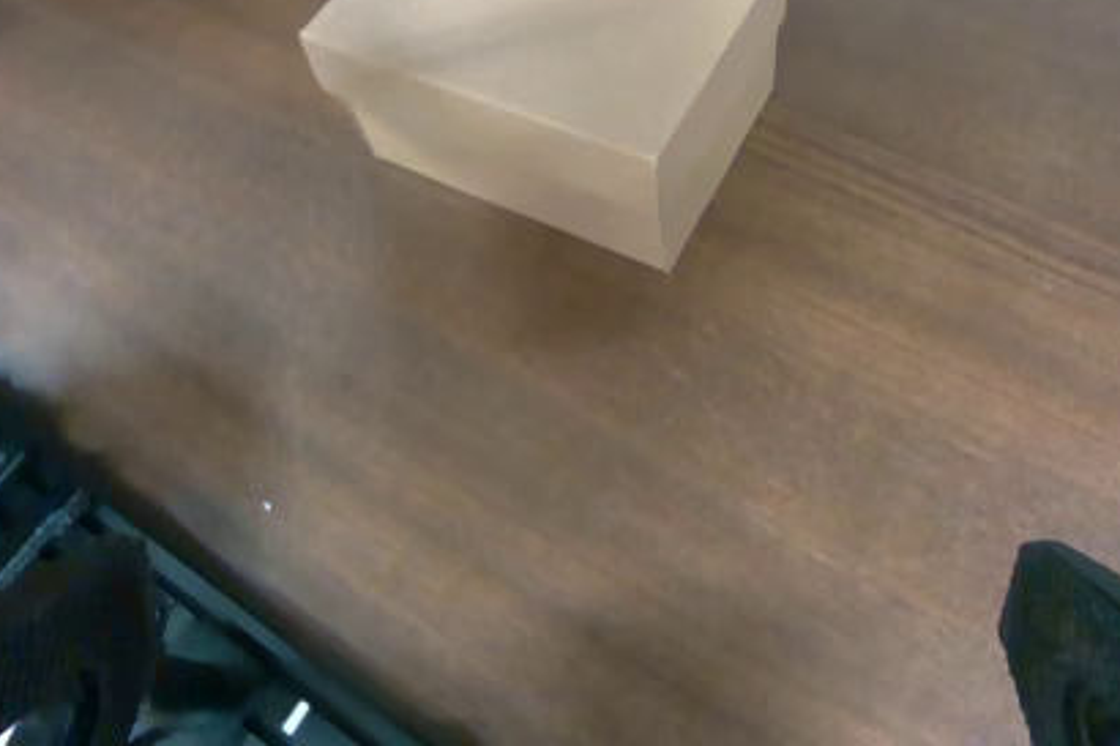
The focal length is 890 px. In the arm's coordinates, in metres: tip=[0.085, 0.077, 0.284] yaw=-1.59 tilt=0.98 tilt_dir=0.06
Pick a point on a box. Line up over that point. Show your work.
Box: at (542, 39)
Where the gripper would land: (679, 730)
Error right in the image ≈ -0.045 m
Error up in the image ≈ 0.275 m
Image right, in the arm's axes = (cos(yaw), sin(yaw)) = (cos(-1.59), sin(-1.59)) = (-0.019, -1.000)
Image up, in the arm's axes = (-sin(yaw), cos(yaw)) = (1.000, -0.019)
Move = error right * image right + error up * image up = -0.045 * (-0.019, -1.000) + 0.275 * (1.000, -0.019) = (0.276, 0.040) m
Goal = tip + move = (0.085, 0.077) + (0.276, 0.040) = (0.361, 0.117) m
Length of the move = sqrt(0.276^2 + 0.040^2) = 0.279 m
Lined up to begin with (within 0.02 m)? 0.279 >= 0.02, so no
